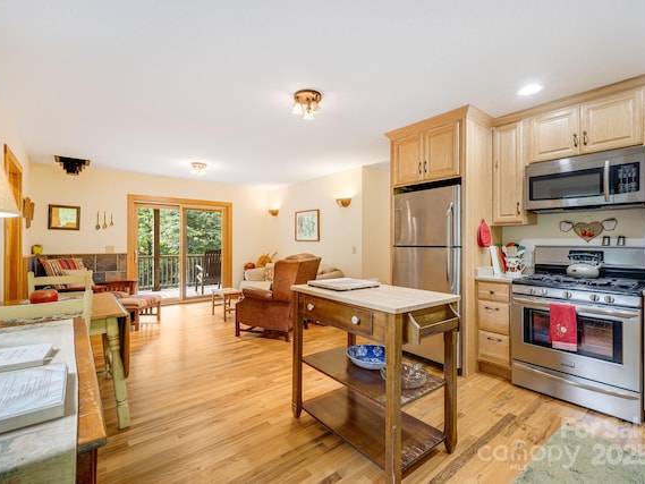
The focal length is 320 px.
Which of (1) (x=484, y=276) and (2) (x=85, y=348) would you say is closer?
(2) (x=85, y=348)

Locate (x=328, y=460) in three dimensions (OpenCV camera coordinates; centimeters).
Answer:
(3, 120, 177)

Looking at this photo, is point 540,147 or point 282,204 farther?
point 282,204

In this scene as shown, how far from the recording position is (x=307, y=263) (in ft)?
12.1

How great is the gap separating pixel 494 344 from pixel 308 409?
5.82 feet

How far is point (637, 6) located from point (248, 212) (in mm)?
5985

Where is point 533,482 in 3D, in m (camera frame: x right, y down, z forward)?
(1.05, 1.20, 1.64)

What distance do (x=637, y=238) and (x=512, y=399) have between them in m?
1.60

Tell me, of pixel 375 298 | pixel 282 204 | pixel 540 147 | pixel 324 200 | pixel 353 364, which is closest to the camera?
pixel 375 298

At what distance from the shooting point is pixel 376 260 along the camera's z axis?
509 cm

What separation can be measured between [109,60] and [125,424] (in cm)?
235

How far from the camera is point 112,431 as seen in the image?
199 centimetres

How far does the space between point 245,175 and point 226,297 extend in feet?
6.92

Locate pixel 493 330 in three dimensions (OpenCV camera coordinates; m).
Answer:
(1.49, 0.77, 2.85)

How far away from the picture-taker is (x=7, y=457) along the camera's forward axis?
1.87ft

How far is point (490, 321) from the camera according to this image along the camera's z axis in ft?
9.41

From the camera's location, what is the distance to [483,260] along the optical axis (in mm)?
3044

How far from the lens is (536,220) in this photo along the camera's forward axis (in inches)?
122

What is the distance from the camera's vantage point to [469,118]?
2.84 m

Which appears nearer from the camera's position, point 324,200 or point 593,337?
point 593,337

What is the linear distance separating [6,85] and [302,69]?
2247mm

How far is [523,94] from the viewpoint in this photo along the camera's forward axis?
2603mm

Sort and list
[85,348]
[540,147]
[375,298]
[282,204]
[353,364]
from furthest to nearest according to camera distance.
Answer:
[282,204], [540,147], [353,364], [375,298], [85,348]
